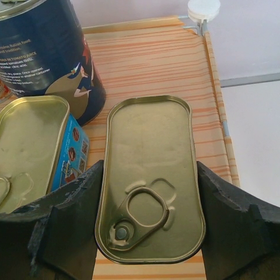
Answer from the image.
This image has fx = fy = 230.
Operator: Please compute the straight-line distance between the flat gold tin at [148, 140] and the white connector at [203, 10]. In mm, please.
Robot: 194
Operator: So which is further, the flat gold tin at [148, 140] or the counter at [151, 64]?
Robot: counter
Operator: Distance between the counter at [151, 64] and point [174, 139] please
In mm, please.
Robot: 136
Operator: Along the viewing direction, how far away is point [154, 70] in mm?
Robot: 237
